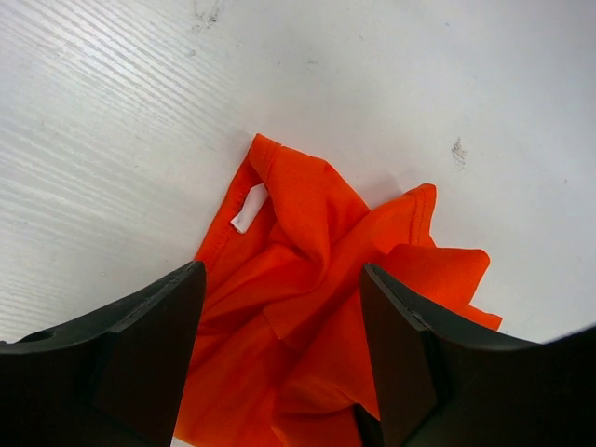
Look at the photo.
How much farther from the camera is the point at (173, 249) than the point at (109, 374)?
About 12 centimeters.

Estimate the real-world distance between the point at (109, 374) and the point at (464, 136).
About 28 centimeters.

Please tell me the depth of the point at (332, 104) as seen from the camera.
About 22 centimeters.

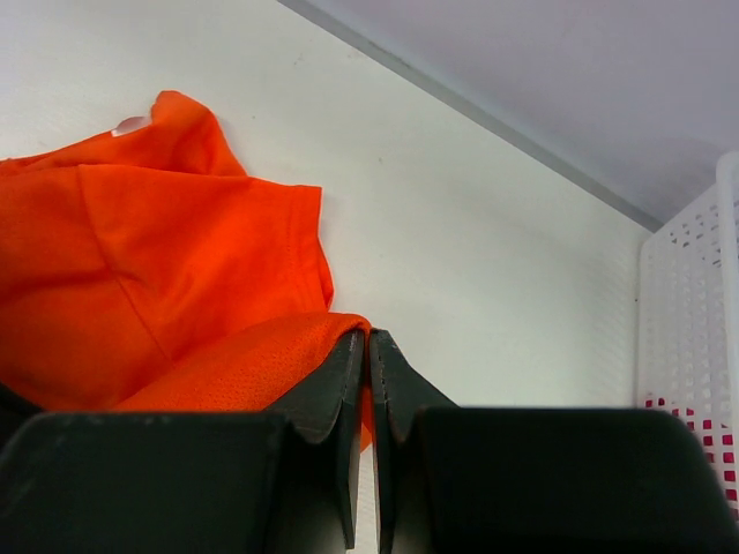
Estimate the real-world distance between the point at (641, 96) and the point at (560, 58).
About 8 centimeters.

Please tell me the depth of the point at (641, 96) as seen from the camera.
About 37 centimeters.

